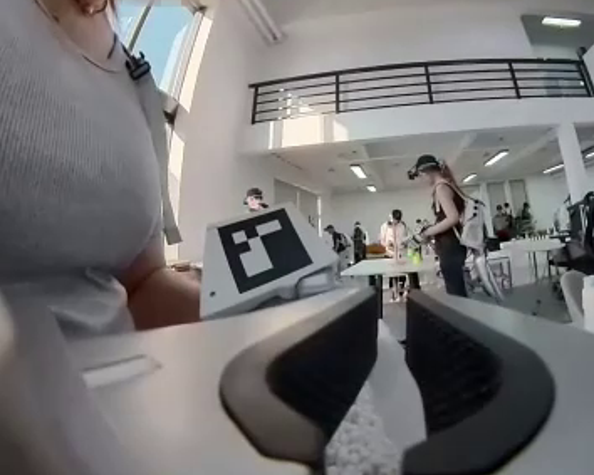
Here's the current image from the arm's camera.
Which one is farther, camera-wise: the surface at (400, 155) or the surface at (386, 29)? the surface at (400, 155)
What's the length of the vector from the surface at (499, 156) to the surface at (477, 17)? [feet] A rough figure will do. about 10 ft
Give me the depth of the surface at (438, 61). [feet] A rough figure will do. about 10 ft
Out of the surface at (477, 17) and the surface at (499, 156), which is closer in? the surface at (477, 17)
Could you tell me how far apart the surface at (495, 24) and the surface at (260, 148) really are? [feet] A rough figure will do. about 16 ft
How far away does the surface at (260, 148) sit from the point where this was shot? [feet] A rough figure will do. about 13 ft
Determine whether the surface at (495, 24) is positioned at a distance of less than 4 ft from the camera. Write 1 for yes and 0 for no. 0
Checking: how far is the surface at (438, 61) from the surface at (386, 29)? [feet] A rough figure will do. about 4 ft
